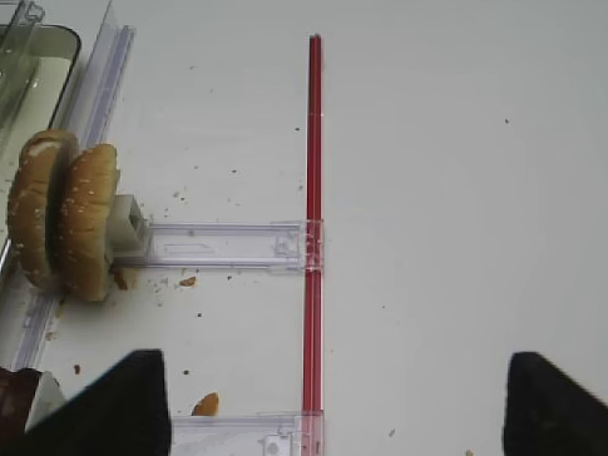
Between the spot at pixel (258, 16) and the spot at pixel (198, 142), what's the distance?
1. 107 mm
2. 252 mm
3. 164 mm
3.
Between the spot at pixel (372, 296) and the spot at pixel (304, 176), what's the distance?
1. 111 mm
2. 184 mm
1.
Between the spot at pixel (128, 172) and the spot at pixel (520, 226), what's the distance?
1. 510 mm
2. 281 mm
2.
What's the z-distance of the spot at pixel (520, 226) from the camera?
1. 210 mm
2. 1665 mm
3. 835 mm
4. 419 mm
4.
